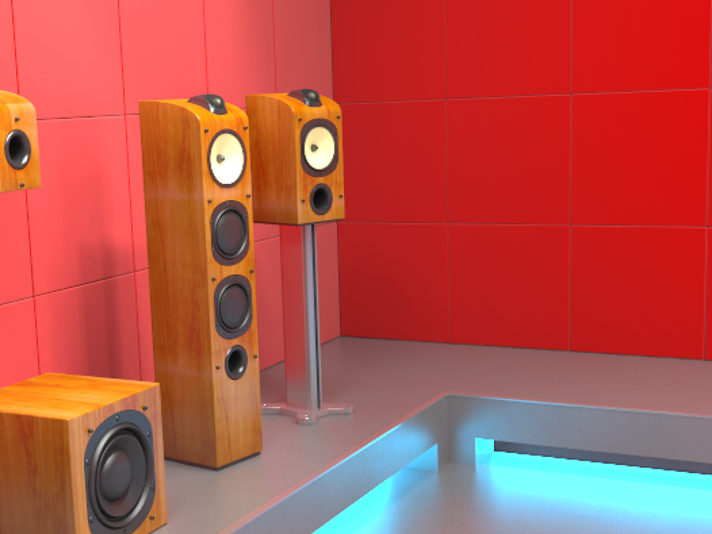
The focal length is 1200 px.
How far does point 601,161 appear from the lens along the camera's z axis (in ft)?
15.3

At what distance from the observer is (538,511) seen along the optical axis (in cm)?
372

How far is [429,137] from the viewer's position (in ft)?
16.2

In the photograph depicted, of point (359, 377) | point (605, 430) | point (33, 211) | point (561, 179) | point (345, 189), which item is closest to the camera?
point (33, 211)

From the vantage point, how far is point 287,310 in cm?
393

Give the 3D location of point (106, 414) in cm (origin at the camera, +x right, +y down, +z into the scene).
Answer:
(-57, 34, 269)

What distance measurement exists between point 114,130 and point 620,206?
2.00 metres

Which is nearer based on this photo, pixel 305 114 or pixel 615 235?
pixel 305 114

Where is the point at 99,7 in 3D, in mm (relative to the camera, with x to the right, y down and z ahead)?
(-778, -789, 3617)

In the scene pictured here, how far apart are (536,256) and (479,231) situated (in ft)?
0.82

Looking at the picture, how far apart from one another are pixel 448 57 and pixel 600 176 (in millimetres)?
765

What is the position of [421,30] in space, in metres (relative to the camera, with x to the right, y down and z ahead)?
(0.26, -0.95, 4.89)

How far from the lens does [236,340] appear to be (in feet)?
11.1

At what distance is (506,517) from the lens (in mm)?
3674

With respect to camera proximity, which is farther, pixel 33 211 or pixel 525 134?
pixel 525 134

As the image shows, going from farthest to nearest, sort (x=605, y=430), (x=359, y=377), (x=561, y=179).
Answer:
(x=561, y=179), (x=359, y=377), (x=605, y=430)

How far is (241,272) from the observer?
3386mm

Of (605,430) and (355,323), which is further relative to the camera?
(355,323)

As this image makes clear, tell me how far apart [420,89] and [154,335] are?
1948 millimetres

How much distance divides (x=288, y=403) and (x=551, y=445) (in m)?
0.89

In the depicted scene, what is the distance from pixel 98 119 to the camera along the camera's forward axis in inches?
143

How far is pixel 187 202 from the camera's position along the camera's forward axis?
129 inches

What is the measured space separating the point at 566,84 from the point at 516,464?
58.2 inches
